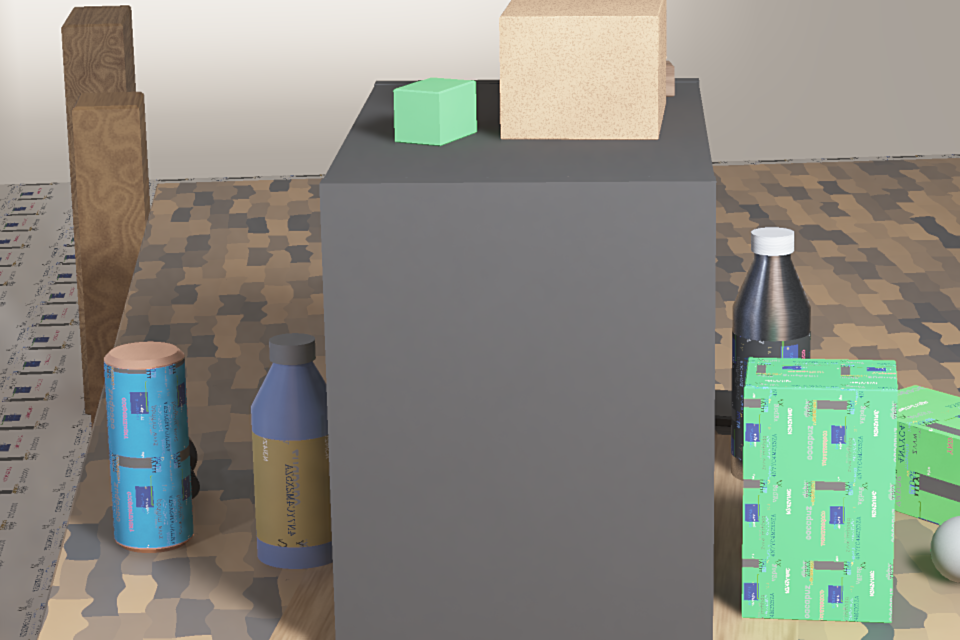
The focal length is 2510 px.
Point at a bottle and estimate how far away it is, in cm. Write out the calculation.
Position in the image: (292, 458)
Edge pixels: (286, 334), (294, 568)
Apparent size = √((294 − 286)² + (568 − 334)²) = 234 px
True size ≈ 15.4 cm
Depth = focal length × true size / apparent size = 2510 × 15.4 / 234 = 165.2 cm
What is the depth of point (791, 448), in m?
1.510
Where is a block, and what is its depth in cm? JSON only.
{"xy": [435, 111], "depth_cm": 151.5}
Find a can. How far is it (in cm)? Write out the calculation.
Position in the image: (149, 446)
Edge pixels: (143, 342), (155, 552)
Apparent size = √((155 − 143)² + (552 − 342)²) = 210 px
True size ≈ 14.1 cm
Depth = focal length × true size / apparent size = 2510 × 14.1 / 210 = 168.5 cm
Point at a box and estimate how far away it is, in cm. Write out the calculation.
Position in the image: (819, 489)
Edge pixels: (816, 620), (821, 359)
Apparent size = √((821 − 816)² + (620 − 359)²) = 261 px
True size ≈ 16.0 cm
Depth = focal length × true size / apparent size = 2510 × 16.0 / 261 = 153.9 cm
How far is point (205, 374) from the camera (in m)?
2.078
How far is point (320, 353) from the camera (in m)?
2.132
